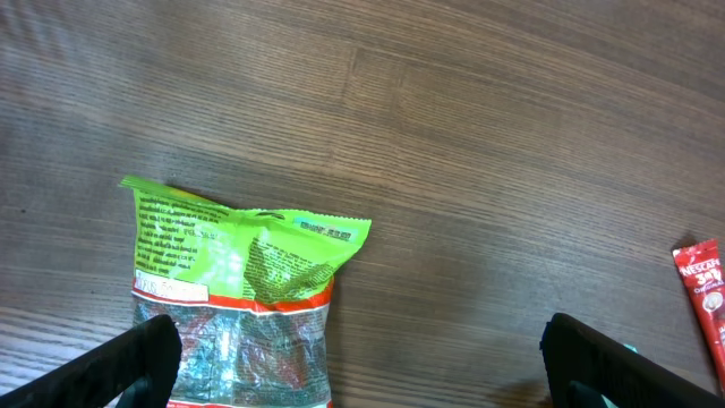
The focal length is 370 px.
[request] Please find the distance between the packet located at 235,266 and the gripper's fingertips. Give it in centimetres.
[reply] 13.8 centimetres
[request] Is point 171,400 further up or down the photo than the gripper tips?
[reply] down
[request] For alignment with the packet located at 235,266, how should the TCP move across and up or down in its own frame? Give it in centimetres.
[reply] left by 7.3 centimetres and down by 5.3 centimetres
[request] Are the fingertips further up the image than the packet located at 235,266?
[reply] no
